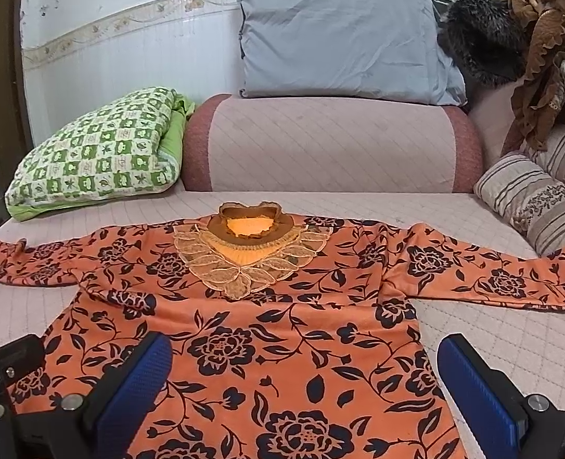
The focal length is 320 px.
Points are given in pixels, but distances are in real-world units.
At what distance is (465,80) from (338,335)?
2.732ft

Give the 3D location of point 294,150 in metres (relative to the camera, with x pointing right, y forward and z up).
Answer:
(0.027, 0.751, 0.189)

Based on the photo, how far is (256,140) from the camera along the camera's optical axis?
754 mm

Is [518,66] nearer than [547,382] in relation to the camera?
No

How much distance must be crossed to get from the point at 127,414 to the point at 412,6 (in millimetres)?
962

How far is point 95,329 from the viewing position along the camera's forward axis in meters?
0.311

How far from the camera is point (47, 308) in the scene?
335mm

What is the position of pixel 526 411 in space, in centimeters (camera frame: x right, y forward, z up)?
(6.5, 5.6, -4.9)

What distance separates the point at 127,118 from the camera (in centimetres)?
65.5

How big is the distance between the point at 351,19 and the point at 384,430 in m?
0.851

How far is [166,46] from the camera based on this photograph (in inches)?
32.02

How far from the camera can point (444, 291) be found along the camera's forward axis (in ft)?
1.258

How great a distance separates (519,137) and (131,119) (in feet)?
3.130

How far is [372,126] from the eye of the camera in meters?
0.727

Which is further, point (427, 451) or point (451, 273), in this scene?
point (451, 273)

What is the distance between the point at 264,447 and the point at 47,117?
1273 millimetres

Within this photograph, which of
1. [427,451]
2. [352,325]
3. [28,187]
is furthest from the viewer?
[28,187]

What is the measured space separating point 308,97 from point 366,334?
63.6 centimetres

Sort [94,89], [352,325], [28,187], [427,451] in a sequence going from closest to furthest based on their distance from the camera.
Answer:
[427,451]
[352,325]
[28,187]
[94,89]

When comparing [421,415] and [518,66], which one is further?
[518,66]

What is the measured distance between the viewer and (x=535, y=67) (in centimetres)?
47.0

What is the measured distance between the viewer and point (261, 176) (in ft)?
2.563

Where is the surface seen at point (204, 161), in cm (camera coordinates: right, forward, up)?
(-19.7, 77.8, 17.1)
